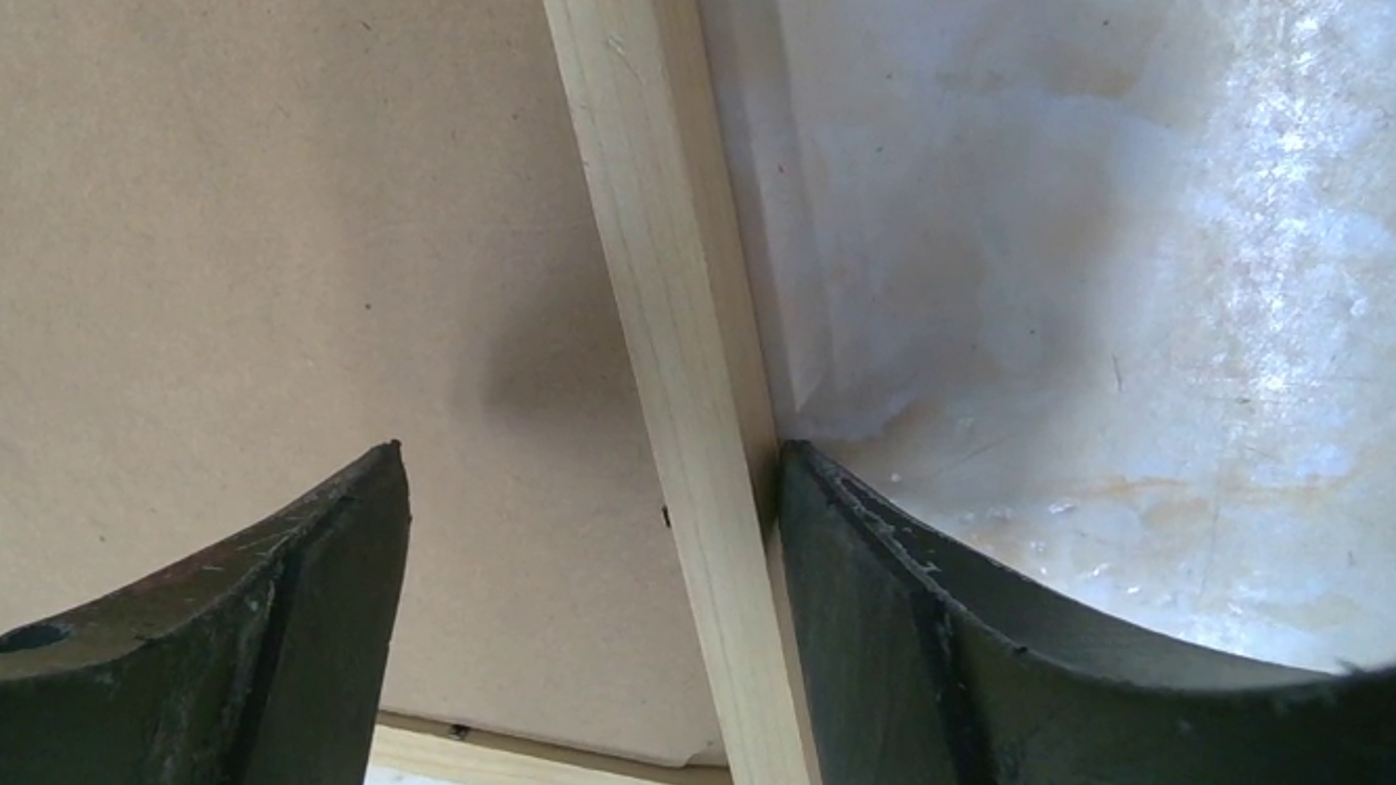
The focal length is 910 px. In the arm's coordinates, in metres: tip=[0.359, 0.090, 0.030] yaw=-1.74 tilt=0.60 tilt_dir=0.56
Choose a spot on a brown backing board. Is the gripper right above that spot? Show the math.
Brown backing board: pixel (162, 235)
Spot straight below the gripper: (616, 430)
Error right in the image ≈ -0.097 m
Error up in the image ≈ 0.023 m
Image right, in the arm's axes = (cos(yaw), sin(yaw)) = (cos(-1.74), sin(-1.74)) = (-0.168, -0.986)
Image up, in the arm's axes = (-sin(yaw), cos(yaw)) = (0.986, -0.168)
Move = error right * image right + error up * image up = -0.097 * (-0.168, -0.986) + 0.023 * (0.986, -0.168) = (0.039, 0.092) m
Target = tip + move = (0.359, 0.090) + (0.039, 0.092) = (0.398, 0.182) m
Length of the move = sqrt(0.039^2 + 0.092^2) = 0.100 m
Lined up (within 0.02 m)? 0.100 >= 0.02, so no
